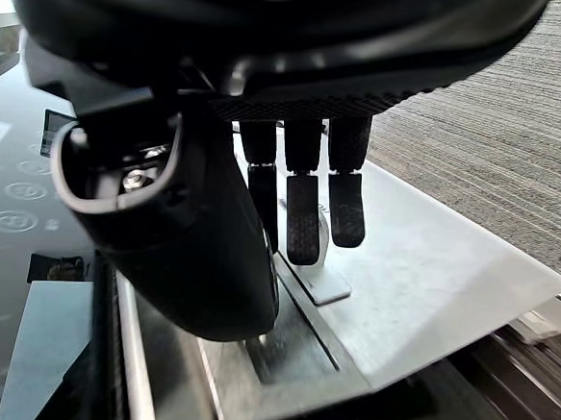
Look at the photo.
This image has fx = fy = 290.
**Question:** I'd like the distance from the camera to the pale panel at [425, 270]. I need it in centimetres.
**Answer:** 16.2

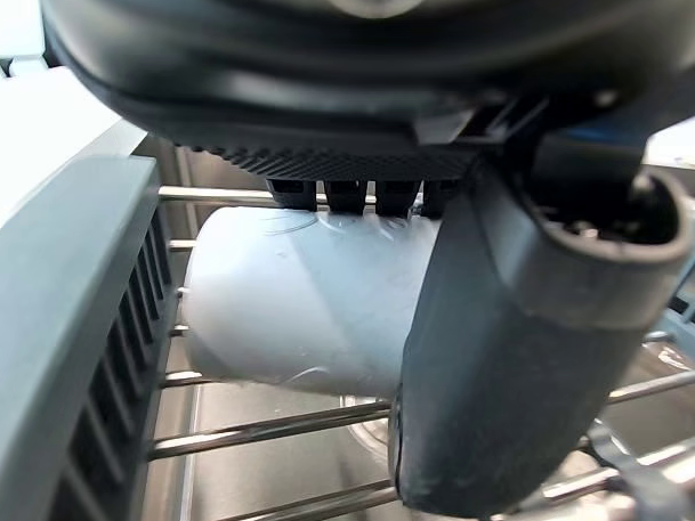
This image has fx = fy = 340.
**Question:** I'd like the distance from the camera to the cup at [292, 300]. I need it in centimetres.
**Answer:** 9.3

